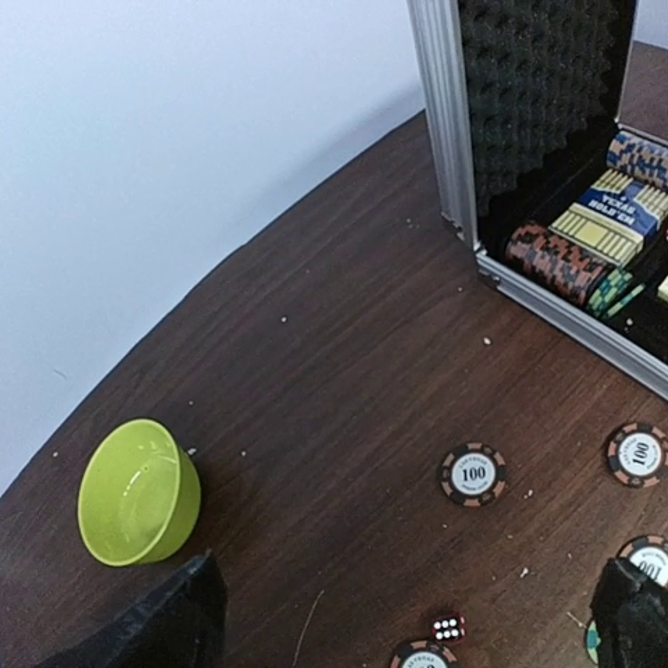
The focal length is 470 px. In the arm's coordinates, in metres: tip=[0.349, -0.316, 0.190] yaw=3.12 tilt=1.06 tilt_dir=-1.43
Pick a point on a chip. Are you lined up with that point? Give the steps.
Chip: at (473, 466)
Where the gripper would land, going straight down: (497, 617)
Gap right in the image ≈ -0.009 m
Gap up in the image ≈ 0.093 m
Image right, in the arm's axes = (cos(yaw), sin(yaw)) = (cos(3.12), sin(3.12)) = (-1.000, 0.022)
Image up, in the arm's axes = (-sin(yaw), cos(yaw)) = (-0.022, -1.000)
Move = gap right × image right + gap up × image up = -0.009 × (-1.000, 0.022) + 0.093 × (-0.022, -1.000) = (0.007, -0.093) m
New position = tip + move = (0.349, -0.316) + (0.007, -0.093) = (0.356, -0.409) m
Length of the move = √(0.007² + (-0.093)²) = 0.093 m
Lined up (within 0.02 m)? 0.093 ≥ 0.02, so no
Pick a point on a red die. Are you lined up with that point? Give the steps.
Red die: at (450, 629)
Where the gripper would land, going straight down: (497, 617)
Gap right in the image ≈ -0.026 m
Gap up in the image ≈ -0.006 m
Image right, in the arm's axes = (cos(yaw), sin(yaw)) = (cos(3.12), sin(3.12)) = (-1.000, 0.022)
Image up, in the arm's axes = (-sin(yaw), cos(yaw)) = (-0.022, -1.000)
Move = gap right × image right + gap up × image up = -0.026 × (-1.000, 0.022) + (-0.006) × (-0.022, -1.000) = (0.026, 0.005) m
New position = tip + move = (0.349, -0.316) + (0.026, 0.005) = (0.375, -0.311) m
Length of the move = √(0.026² + 0.005²) = 0.026 m
Lined up (within 0.02 m)? 0.026 ≥ 0.02, so no
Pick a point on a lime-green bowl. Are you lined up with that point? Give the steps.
Lime-green bowl: at (139, 487)
Where the gripper would land, going straight down: (497, 617)
Gap right in the image ≈ -0.277 m
Gap up in the image ≈ 0.087 m
Image right, in the arm's axes = (cos(yaw), sin(yaw)) = (cos(3.12), sin(3.12)) = (-1.000, 0.022)
Image up, in the arm's axes = (-sin(yaw), cos(yaw)) = (-0.022, -1.000)
Move = gap right × image right + gap up × image up = -0.277 × (-1.000, 0.022) + 0.087 × (-0.022, -1.000) = (0.275, -0.093) m
New position = tip + move = (0.349, -0.316) + (0.275, -0.093) = (0.624, -0.409) m
Length of the move = √(0.275² + (-0.093)²) = 0.290 m
Lined up (within 0.02 m)? 0.290 ≥ 0.02, so no
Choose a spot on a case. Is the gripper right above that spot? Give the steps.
Case: at (523, 75)
Where the gripper would land, going straight down: (497, 617)
Gap right in the image ≈ 0.068 m
Gap up in the image ≈ 0.280 m
Image right, in the arm's axes = (cos(yaw), sin(yaw)) = (cos(3.12), sin(3.12)) = (-1.000, 0.022)
Image up, in the arm's axes = (-sin(yaw), cos(yaw)) = (-0.022, -1.000)
Move = gap right × image right + gap up × image up = 0.068 × (-1.000, 0.022) + 0.280 × (-0.022, -1.000) = (-0.074, -0.279) m
New position = tip + move = (0.349, -0.316) + (-0.074, -0.279) = (0.275, -0.595) m
Length of the move = √((-0.074)² + (-0.279)²) = 0.289 m
Lined up (within 0.02 m)? 0.289 ≥ 0.02, so no
